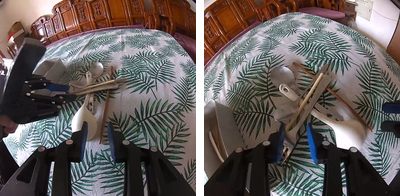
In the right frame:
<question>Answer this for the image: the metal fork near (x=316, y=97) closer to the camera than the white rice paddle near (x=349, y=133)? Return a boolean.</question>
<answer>false</answer>
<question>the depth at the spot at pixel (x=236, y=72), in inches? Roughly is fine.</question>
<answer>roughly 8 inches</answer>
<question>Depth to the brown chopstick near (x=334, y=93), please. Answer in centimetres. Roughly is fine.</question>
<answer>roughly 15 centimetres</answer>
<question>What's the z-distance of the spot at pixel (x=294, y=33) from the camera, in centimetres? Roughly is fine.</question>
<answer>roughly 26 centimetres</answer>
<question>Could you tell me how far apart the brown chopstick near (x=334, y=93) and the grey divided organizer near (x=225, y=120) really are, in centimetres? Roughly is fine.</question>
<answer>roughly 20 centimetres</answer>
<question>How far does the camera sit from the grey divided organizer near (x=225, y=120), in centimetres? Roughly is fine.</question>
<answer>roughly 12 centimetres</answer>
